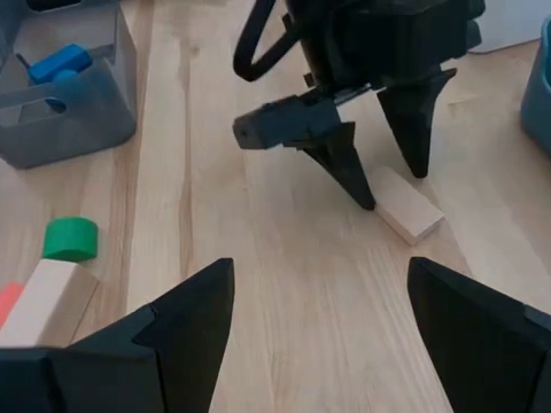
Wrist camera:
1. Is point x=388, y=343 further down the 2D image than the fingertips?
yes
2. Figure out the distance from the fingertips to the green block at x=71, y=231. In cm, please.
23.5 cm
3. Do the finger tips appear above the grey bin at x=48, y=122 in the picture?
no
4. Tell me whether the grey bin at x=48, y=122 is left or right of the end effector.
left
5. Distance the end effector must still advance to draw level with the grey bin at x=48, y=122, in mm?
212 mm
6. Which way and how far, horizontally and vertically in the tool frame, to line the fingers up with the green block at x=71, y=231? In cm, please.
left 16.8 cm, then down 5.6 cm
